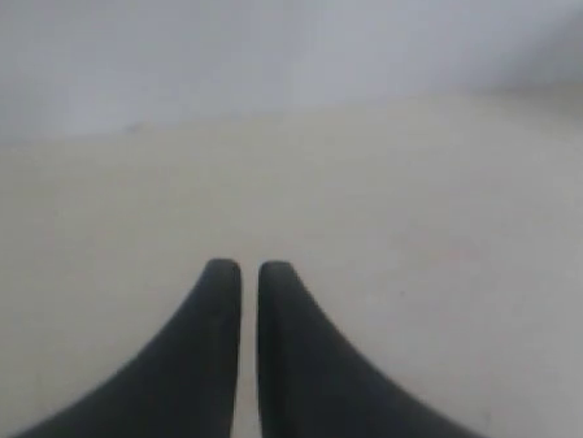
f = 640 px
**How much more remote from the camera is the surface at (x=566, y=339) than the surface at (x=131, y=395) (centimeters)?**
47.3 cm

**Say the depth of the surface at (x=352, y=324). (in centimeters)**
50.9 cm

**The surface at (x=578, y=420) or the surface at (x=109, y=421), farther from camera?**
the surface at (x=578, y=420)

